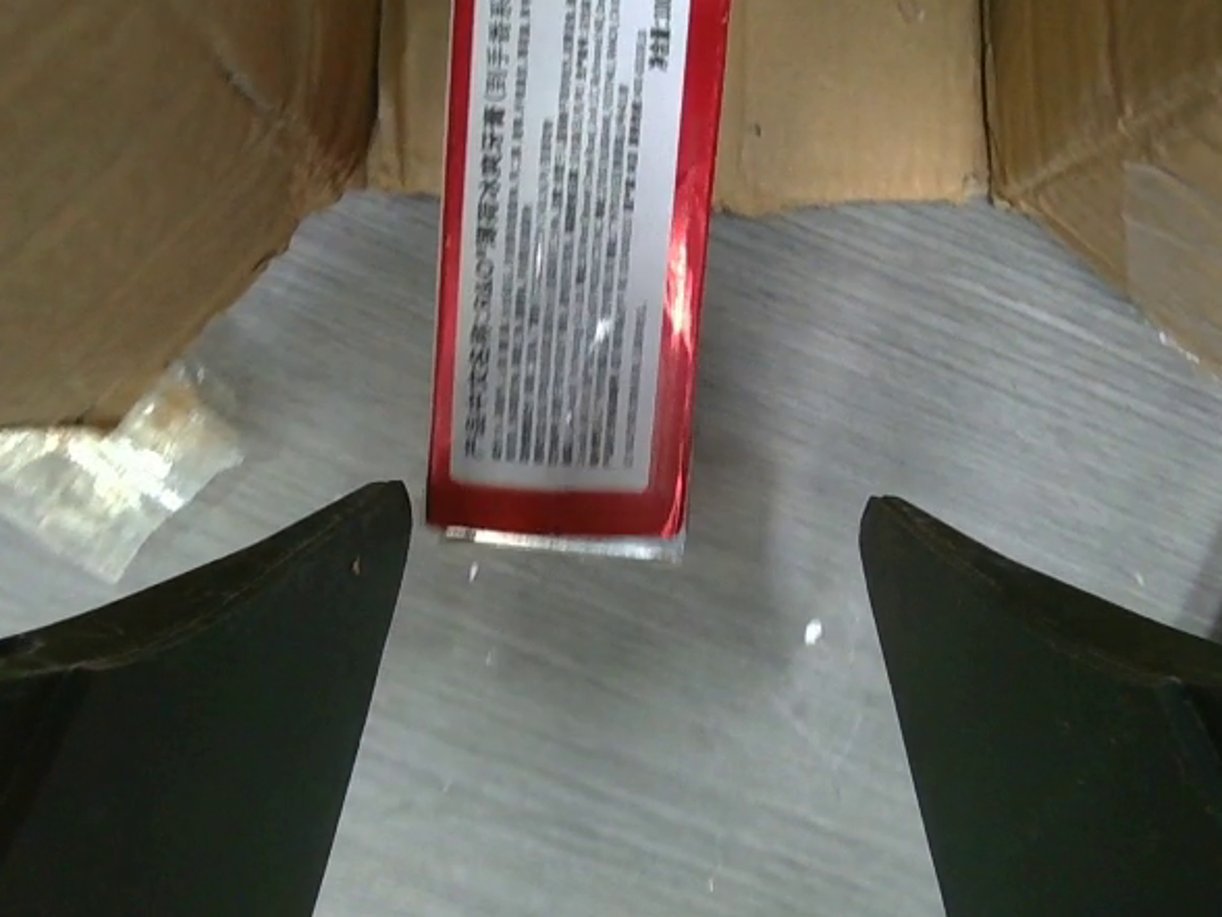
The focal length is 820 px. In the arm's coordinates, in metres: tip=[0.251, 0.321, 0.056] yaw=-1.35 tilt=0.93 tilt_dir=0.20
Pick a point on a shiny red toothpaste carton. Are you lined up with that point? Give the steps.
Shiny red toothpaste carton: pixel (589, 21)
Going straight down, the gripper lands at: (630, 515)
Gap right in the image ~ -0.008 m
Gap up in the image ~ 0.080 m
Image right, in the arm's axes = (cos(yaw), sin(yaw)) = (cos(-1.35), sin(-1.35)) = (0.219, -0.976)
Image up, in the arm's axes = (-sin(yaw), cos(yaw)) = (0.976, 0.219)
Move = gap right * image right + gap up * image up = -0.008 * (0.219, -0.976) + 0.080 * (0.976, 0.219) = (0.076, 0.025) m
New position = tip + move = (0.251, 0.321) + (0.076, 0.025) = (0.327, 0.346) m
Length of the move = sqrt(0.076**2 + 0.025**2) = 0.080 m
Lined up (within 0.02 m)? 0.080 >= 0.02, so no
